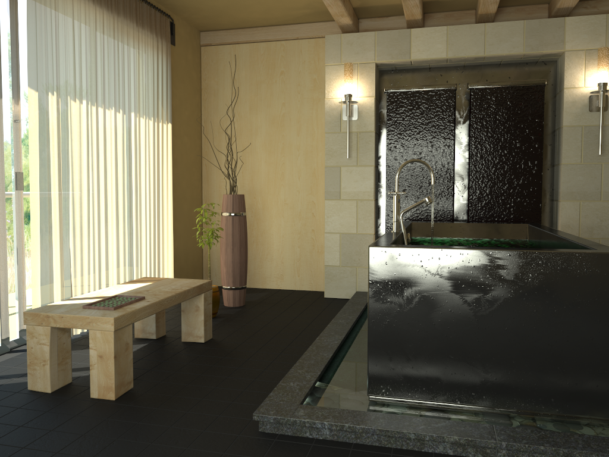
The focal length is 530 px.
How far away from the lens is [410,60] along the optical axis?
15.2 ft

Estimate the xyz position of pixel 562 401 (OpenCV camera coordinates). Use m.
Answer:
(1.10, 0.77, 2.25)

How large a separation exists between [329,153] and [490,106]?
146cm

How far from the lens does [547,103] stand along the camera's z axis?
15.3 feet

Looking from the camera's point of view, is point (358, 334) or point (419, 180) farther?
point (419, 180)

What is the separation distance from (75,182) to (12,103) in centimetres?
61

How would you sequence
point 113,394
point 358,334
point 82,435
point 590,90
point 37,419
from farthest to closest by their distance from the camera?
point 590,90
point 358,334
point 113,394
point 37,419
point 82,435

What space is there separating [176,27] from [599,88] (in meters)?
3.72

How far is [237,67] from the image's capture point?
540 centimetres

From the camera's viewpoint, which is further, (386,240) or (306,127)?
(306,127)

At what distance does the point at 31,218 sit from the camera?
3.21 m

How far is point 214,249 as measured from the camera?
557cm

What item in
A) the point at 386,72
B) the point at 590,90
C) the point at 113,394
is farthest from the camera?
the point at 386,72

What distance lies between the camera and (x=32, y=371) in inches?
104

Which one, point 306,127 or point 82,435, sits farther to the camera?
point 306,127

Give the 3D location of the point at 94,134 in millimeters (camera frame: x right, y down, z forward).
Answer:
(-1495, -611, 3762)

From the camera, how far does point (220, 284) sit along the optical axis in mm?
5573

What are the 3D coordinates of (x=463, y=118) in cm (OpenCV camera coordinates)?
(146, -94, 485)

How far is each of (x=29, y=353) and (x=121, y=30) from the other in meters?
2.57

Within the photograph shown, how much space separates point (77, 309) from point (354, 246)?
8.91 feet

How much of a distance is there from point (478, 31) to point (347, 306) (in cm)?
258

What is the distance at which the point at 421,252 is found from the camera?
7.76 ft

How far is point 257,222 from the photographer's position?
5428mm
